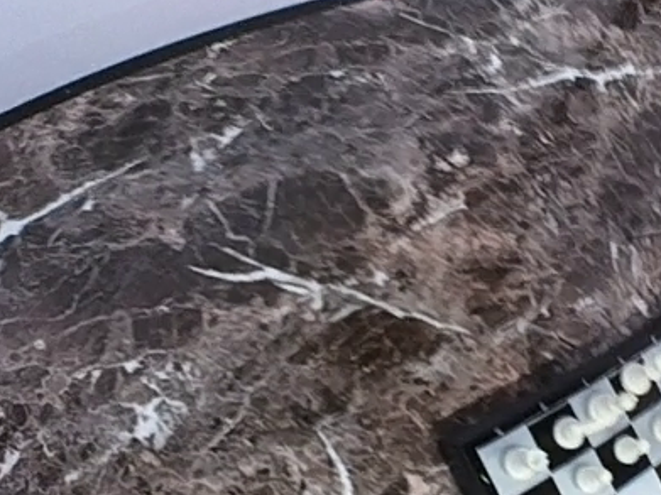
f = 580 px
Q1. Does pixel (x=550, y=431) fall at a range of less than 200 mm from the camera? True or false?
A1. False

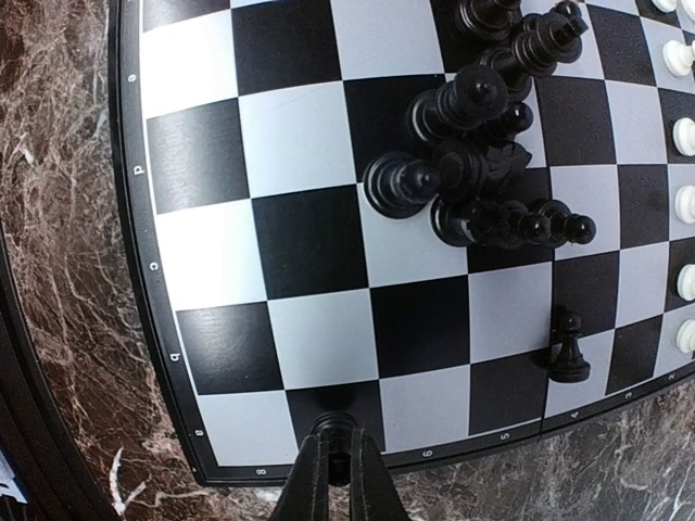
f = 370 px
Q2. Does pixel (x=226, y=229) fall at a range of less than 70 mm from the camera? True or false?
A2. False

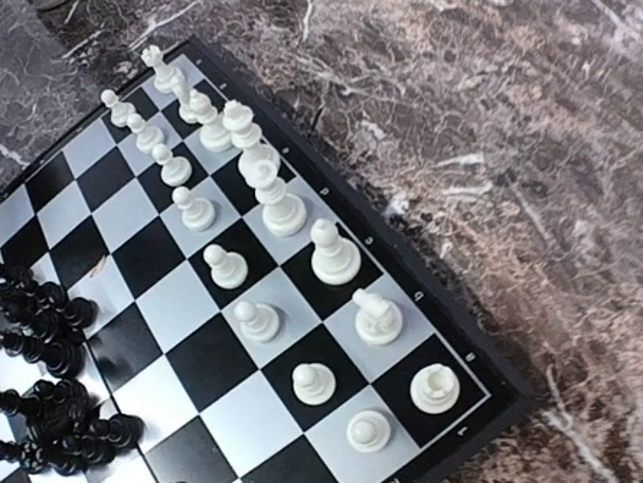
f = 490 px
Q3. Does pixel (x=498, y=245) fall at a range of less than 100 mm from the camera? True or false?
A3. False

